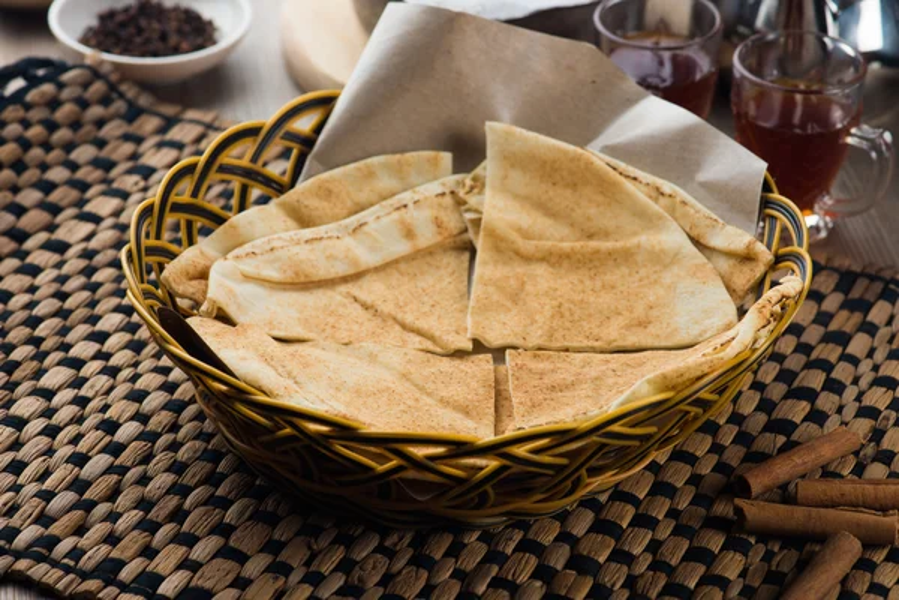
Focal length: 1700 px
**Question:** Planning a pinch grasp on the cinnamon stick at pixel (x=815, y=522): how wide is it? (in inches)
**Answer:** 0.5 inches

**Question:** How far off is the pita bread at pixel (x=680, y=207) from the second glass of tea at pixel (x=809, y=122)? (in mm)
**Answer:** My estimate is 90 millimetres.

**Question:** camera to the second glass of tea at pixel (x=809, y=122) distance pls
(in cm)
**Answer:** Estimated at 77.8 centimetres.

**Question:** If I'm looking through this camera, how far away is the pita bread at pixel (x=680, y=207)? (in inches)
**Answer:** About 28.8 inches from the camera.

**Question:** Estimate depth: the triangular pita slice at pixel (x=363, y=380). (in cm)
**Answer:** That's 65.9 centimetres.

